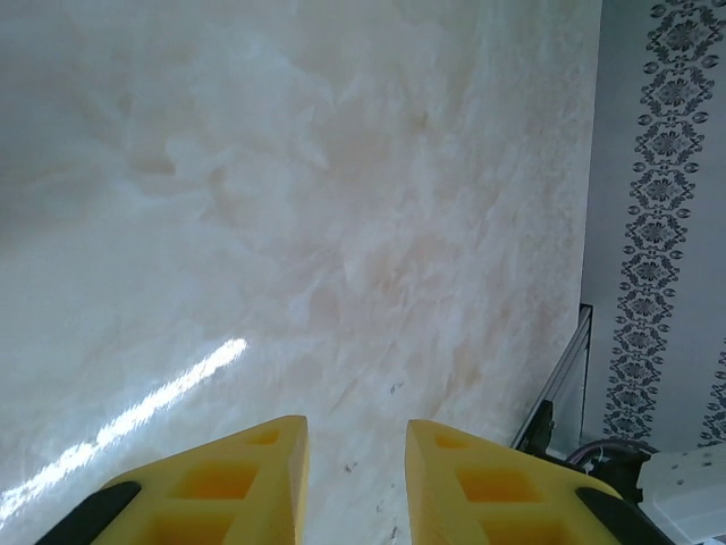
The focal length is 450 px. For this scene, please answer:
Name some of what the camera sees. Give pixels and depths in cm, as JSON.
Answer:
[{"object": "metal rail", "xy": [556, 392], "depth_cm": 59.8}]

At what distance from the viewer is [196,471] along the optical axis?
0.070m

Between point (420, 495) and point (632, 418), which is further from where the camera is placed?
point (632, 418)

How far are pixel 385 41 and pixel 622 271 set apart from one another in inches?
23.34

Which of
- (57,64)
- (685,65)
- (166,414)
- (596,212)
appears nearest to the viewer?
(57,64)

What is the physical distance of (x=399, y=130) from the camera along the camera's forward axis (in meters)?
0.229

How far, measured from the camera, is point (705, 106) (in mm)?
515

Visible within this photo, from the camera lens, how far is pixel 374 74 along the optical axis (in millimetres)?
206

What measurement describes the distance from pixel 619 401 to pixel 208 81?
82.8cm

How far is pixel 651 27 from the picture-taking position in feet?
1.687

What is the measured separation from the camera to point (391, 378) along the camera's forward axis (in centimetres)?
26.3

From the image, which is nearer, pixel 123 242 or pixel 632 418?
pixel 123 242

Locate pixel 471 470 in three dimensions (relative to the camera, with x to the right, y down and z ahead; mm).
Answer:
(19, 31, 71)

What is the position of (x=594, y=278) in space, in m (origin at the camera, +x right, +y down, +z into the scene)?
(0.368, 0.004, 0.682)

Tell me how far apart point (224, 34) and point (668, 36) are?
579mm

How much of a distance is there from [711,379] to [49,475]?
0.800 metres

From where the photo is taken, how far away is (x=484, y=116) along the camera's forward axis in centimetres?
30.2

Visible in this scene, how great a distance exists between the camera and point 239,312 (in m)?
0.168
